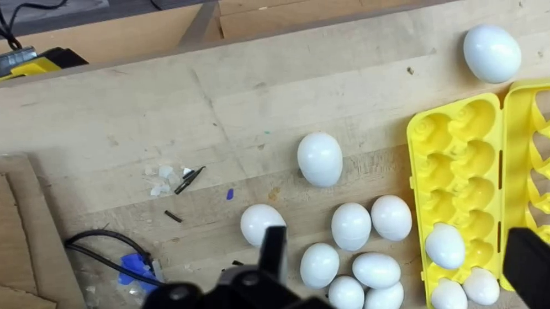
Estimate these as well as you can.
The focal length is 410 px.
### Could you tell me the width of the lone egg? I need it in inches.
2.2

